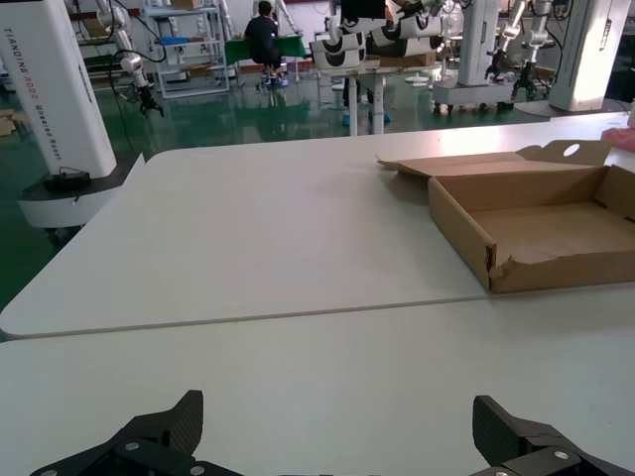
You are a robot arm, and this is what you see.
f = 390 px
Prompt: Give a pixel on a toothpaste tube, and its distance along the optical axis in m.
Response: not found

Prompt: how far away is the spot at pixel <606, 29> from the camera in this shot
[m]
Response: 2.51 metres

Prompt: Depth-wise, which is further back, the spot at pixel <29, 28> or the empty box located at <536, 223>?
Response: the spot at pixel <29, 28>

